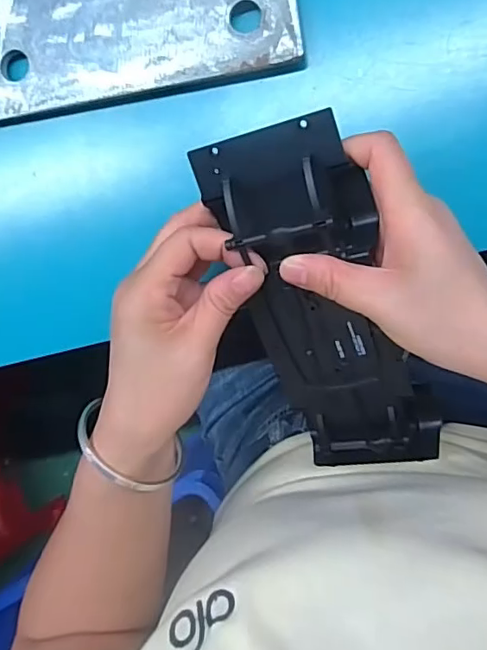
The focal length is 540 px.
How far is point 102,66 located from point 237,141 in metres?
0.11

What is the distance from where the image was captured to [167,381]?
9.83 inches

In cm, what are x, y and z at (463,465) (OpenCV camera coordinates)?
(13.2, 8.2, 32.6)

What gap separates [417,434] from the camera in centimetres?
29.9

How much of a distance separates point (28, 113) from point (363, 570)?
0.29 meters

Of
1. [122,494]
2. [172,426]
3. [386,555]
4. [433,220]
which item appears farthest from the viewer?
[122,494]

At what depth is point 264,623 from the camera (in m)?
0.23

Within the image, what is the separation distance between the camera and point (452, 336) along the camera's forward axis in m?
0.22

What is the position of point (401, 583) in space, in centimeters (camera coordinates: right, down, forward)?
(6.4, 10.2, 22.7)

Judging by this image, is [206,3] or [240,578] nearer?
[240,578]

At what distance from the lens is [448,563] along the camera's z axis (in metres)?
0.23

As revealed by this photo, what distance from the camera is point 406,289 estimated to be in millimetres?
219

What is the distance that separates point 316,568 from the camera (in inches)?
9.37

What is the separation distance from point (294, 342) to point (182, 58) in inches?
6.51

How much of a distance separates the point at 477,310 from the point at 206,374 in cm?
12.4

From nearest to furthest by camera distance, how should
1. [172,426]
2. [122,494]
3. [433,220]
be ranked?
1. [433,220]
2. [172,426]
3. [122,494]

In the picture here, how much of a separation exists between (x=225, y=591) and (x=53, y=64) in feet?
0.93

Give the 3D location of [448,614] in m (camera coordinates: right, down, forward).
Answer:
(0.080, 0.109, 0.217)

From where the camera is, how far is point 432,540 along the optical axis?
233 millimetres

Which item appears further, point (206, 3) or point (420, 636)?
point (206, 3)

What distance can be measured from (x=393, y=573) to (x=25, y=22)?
0.34 m

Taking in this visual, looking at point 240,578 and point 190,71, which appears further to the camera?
point 190,71

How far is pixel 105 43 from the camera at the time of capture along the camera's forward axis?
0.957 feet
